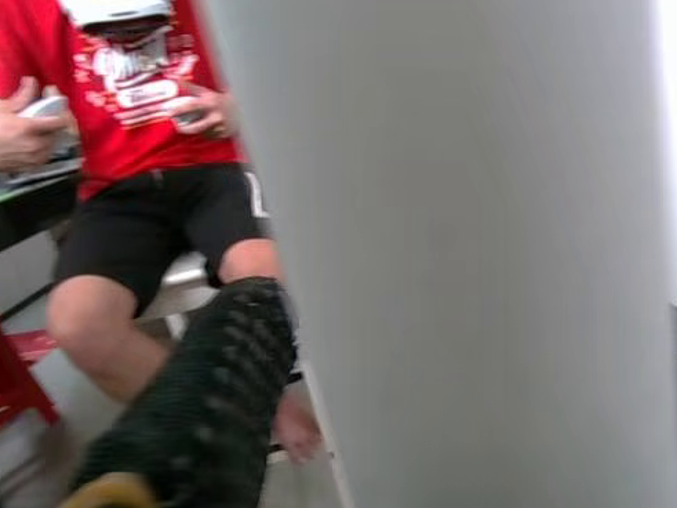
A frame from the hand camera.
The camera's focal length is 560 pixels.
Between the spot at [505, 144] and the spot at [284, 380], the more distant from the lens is the spot at [284, 380].
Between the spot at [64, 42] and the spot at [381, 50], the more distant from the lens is the spot at [64, 42].
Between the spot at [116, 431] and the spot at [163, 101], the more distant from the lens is the spot at [163, 101].
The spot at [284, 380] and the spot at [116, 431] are 24 mm apart.
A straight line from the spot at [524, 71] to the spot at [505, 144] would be 6 mm long.
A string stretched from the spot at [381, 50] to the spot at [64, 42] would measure 1216 mm.
